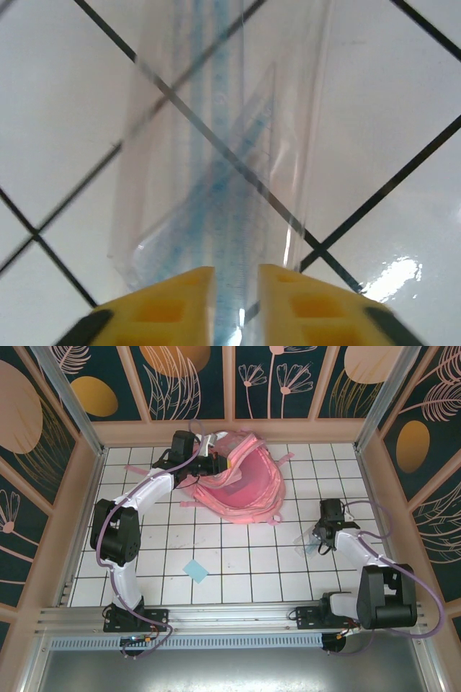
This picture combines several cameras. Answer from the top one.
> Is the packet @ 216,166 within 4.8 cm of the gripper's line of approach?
yes
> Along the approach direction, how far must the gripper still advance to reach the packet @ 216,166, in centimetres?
5 cm
